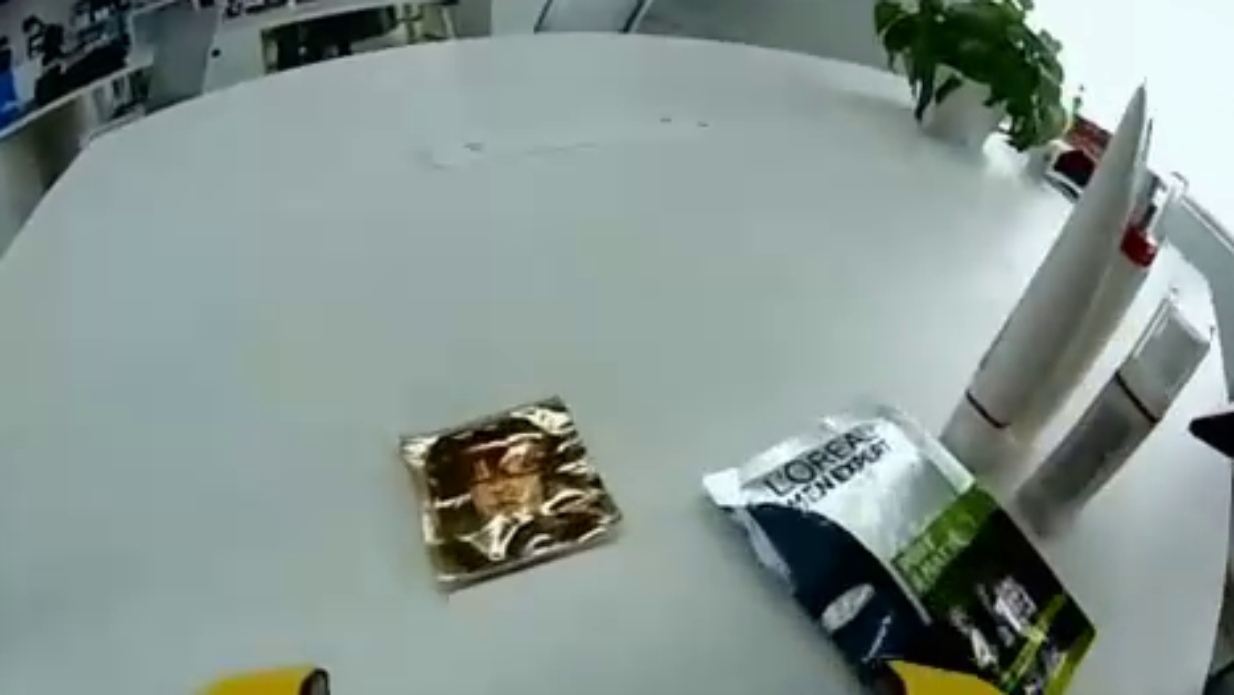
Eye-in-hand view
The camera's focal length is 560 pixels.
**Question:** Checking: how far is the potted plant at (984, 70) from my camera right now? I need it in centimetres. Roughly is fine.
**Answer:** 56 centimetres.

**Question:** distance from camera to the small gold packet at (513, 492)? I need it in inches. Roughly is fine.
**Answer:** 8 inches.

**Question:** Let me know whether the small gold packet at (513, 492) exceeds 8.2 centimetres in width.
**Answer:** No.

